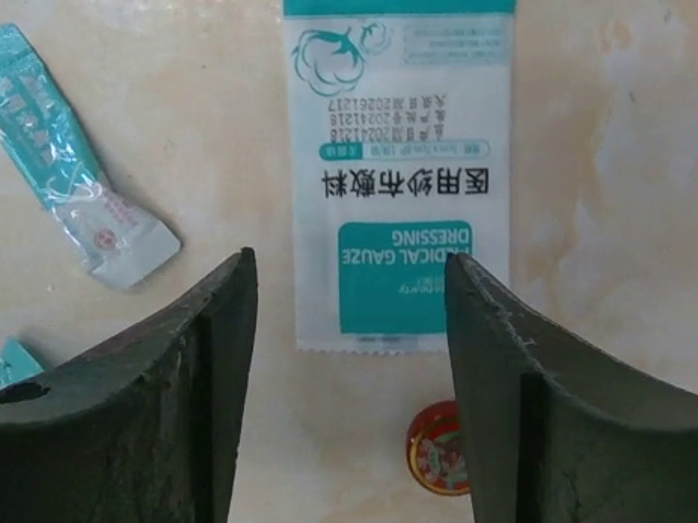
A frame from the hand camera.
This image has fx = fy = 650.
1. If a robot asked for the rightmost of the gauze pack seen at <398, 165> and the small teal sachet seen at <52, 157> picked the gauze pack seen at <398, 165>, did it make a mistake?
no
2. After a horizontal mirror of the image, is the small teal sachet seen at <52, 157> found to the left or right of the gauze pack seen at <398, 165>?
right
